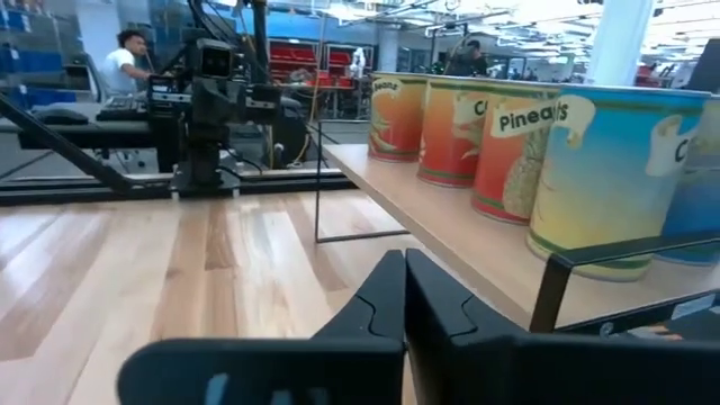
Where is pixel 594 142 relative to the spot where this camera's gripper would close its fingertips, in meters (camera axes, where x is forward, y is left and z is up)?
(0.078, -0.109, 0.050)

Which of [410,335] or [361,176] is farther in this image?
[361,176]

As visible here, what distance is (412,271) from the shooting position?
3.44 inches

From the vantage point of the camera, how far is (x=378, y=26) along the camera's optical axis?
4543 mm

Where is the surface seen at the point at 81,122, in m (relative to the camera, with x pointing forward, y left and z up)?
(1.072, 0.840, 0.242)

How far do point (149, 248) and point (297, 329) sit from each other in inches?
11.27

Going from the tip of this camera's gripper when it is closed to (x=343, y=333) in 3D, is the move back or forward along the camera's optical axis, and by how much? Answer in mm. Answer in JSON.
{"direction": "back", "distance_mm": 50}

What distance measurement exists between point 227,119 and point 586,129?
0.469 metres

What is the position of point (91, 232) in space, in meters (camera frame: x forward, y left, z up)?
(0.551, 0.416, -0.044)

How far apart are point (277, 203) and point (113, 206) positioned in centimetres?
29.1

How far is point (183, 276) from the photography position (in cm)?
45.2

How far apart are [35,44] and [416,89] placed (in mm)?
5142

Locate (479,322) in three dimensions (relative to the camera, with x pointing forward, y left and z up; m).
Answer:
(0.063, -0.020, -0.021)

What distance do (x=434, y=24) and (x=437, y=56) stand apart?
1.275ft

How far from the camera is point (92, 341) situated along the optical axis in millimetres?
338

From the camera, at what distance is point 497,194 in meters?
0.270

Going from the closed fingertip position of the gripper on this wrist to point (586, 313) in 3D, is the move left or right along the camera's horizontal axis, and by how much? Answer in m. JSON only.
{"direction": "right", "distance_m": 0.095}

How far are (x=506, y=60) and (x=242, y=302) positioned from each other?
4927 millimetres

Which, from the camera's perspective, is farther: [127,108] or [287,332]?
[127,108]

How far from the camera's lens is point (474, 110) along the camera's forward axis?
0.320 m

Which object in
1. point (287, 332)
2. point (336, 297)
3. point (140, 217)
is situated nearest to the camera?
point (287, 332)

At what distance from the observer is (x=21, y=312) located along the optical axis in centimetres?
36.9

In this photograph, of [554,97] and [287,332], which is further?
[287,332]

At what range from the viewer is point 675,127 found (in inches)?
6.83

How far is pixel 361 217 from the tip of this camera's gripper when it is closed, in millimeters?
558

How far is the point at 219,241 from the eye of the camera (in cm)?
54.7

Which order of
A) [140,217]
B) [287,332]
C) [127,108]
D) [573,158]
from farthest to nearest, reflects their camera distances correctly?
[127,108]
[140,217]
[287,332]
[573,158]
